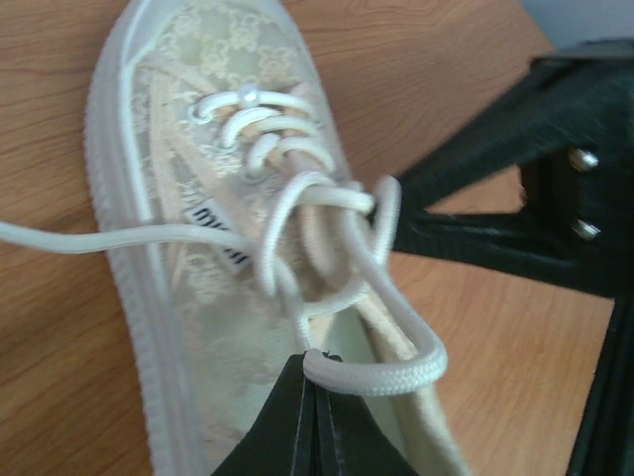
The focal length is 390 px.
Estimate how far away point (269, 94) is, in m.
0.141
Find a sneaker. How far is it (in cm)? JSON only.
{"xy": [248, 257], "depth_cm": 10.7}
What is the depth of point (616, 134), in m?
0.095
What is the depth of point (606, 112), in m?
0.094
